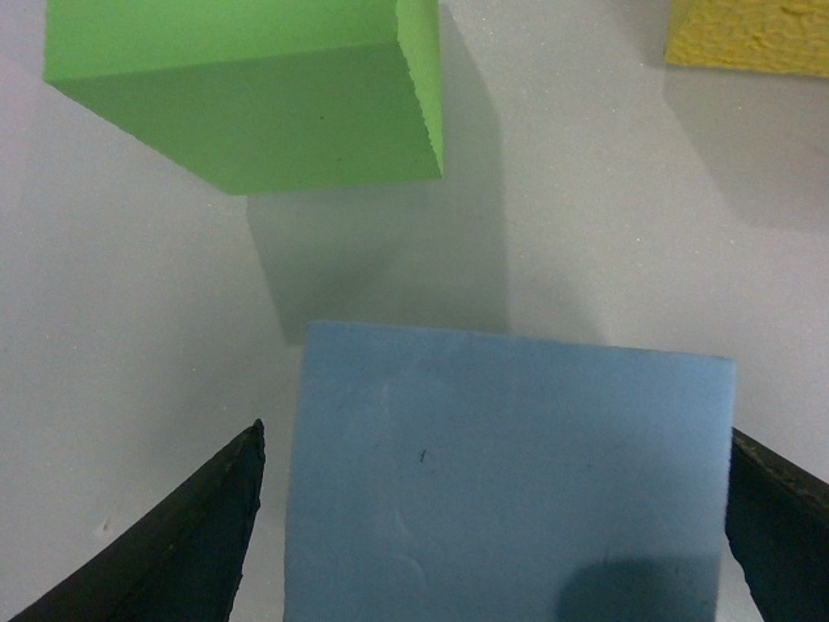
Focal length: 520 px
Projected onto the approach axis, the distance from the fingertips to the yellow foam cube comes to 0.061 m.
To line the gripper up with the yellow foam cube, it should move 0.072 m to the right and 0.067 m up.
